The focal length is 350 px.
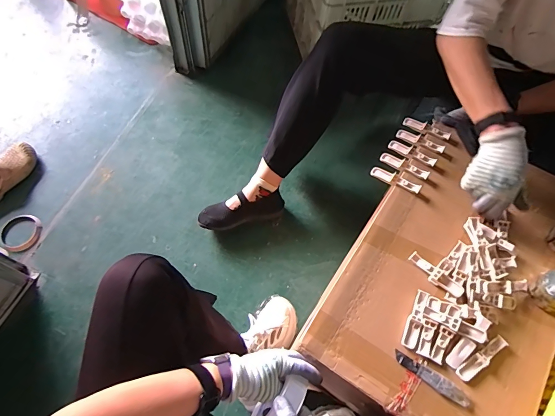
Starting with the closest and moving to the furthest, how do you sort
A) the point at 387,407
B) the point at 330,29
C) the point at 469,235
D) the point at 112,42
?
the point at 387,407, the point at 469,235, the point at 330,29, the point at 112,42

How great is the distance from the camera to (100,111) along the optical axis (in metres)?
1.115

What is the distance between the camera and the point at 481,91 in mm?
690

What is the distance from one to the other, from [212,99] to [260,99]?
165 millimetres

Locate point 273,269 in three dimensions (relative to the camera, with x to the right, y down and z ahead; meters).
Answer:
(-0.014, 0.173, 0.970)

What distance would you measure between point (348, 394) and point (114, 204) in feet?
2.629

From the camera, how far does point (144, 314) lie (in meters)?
0.500

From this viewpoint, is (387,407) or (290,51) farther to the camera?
(290,51)

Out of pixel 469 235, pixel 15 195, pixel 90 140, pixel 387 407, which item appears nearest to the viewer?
pixel 387 407

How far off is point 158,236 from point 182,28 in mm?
663

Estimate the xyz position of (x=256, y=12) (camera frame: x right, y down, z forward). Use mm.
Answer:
(-88, -783, 1435)

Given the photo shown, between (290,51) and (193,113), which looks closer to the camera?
(193,113)

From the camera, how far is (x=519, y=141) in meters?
0.629

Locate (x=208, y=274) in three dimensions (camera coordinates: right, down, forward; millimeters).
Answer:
(-192, 184, 955)

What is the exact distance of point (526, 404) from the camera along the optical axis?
1.803ft

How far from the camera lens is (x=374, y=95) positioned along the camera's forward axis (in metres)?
1.166

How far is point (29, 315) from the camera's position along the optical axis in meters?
0.866

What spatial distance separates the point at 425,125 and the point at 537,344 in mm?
464

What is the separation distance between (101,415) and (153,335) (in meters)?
0.153

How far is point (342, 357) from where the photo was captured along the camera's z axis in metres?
0.564

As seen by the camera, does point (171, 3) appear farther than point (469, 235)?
Yes

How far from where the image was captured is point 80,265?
0.933 meters

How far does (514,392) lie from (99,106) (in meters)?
1.266
